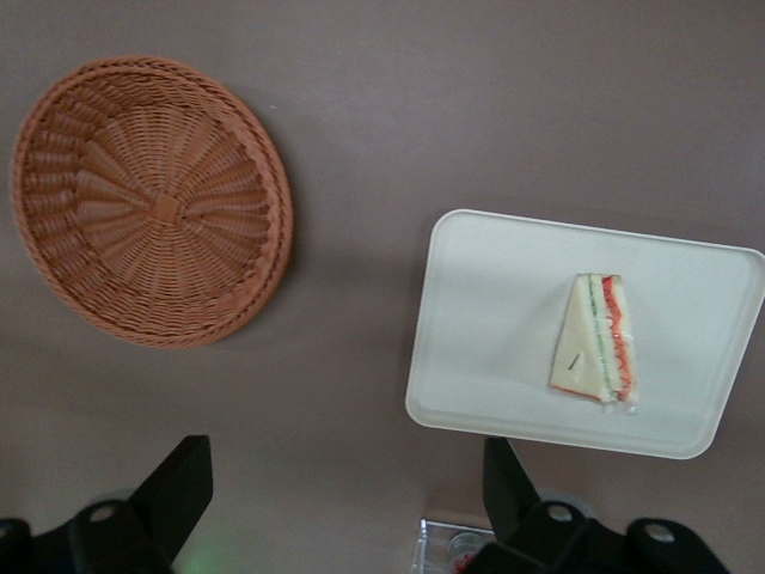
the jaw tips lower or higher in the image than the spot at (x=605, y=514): Higher
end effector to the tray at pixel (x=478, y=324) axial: 37.6 cm
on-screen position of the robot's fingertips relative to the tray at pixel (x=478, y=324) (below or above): Below
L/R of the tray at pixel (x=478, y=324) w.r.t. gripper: Right
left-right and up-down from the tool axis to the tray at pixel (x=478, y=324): 12.3 cm to the right / 4.7 cm down
